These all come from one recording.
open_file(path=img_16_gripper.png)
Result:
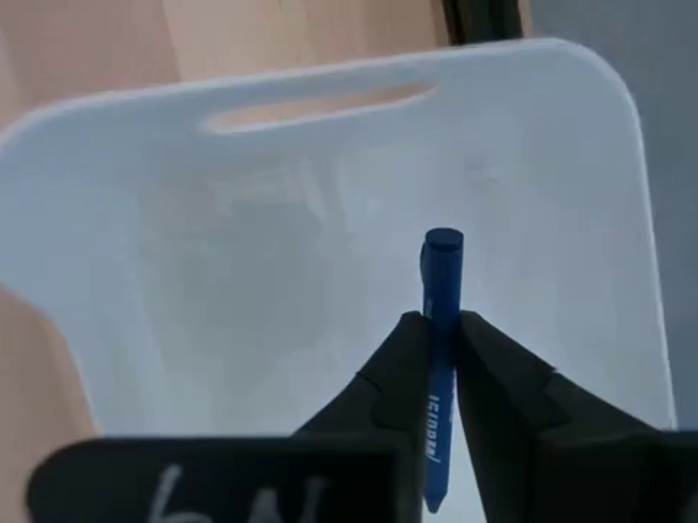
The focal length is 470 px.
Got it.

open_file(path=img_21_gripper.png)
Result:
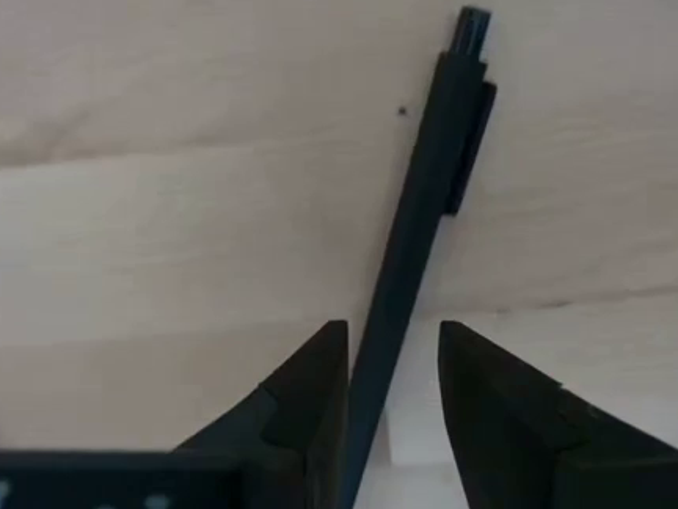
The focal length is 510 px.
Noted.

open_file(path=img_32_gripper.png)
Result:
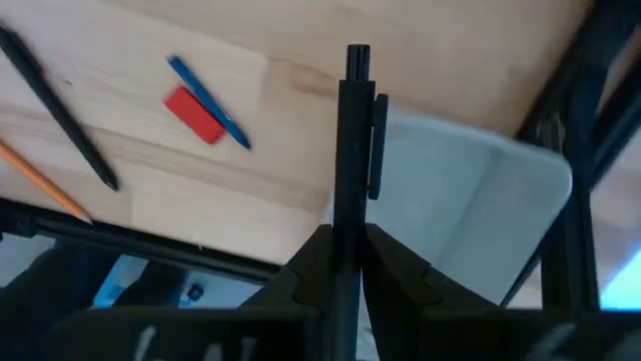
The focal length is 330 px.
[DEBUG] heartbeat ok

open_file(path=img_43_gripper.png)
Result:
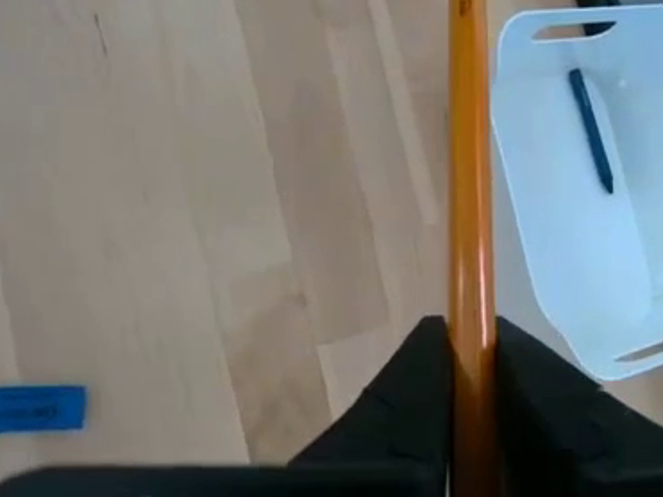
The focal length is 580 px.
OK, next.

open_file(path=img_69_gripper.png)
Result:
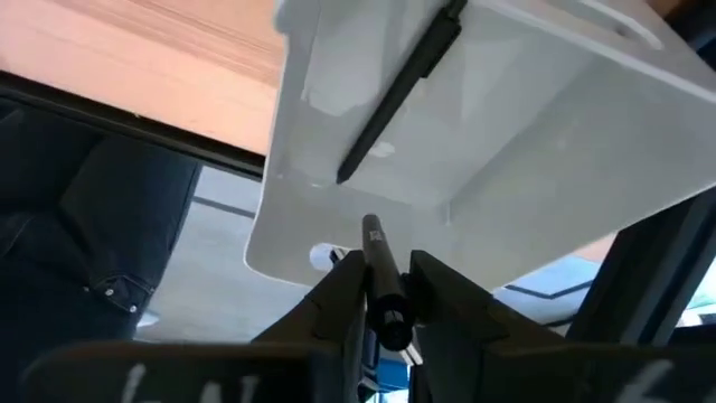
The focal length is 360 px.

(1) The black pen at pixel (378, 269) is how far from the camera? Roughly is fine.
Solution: 10 cm
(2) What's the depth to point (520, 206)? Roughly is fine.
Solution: 19 cm
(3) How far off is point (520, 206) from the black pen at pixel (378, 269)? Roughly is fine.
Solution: 12 cm
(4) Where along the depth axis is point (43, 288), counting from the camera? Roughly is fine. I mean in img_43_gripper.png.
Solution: 30 cm
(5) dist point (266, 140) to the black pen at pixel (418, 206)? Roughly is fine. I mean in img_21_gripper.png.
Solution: 4 cm
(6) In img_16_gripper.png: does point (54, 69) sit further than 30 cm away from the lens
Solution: No
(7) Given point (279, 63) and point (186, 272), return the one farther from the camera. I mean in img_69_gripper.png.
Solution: Point (186, 272)
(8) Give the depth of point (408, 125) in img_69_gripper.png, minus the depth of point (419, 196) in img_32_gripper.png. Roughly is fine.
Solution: -7 cm
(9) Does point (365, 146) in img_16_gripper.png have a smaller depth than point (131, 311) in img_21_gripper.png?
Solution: No
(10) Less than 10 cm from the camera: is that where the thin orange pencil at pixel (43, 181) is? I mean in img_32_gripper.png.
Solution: No
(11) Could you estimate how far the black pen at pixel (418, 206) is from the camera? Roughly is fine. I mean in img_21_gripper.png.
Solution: 11 cm
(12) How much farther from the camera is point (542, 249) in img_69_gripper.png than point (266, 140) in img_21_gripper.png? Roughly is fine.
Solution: 6 cm
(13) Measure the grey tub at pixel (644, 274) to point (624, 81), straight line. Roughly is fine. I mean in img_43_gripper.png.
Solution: 13 cm
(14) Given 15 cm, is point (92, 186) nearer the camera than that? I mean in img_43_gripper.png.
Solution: No
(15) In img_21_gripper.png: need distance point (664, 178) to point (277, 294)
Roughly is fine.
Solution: 9 cm
